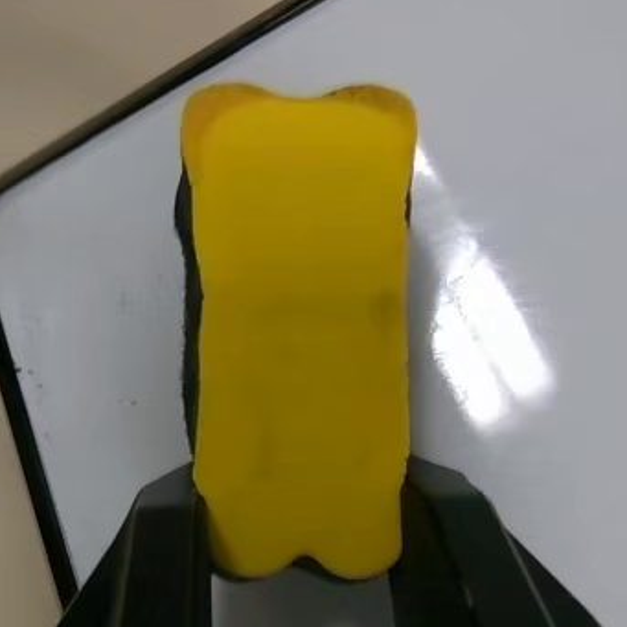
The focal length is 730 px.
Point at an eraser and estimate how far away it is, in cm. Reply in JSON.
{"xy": [296, 319], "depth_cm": 9.0}
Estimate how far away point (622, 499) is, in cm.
10.9
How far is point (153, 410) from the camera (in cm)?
13.5
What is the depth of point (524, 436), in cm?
11.5
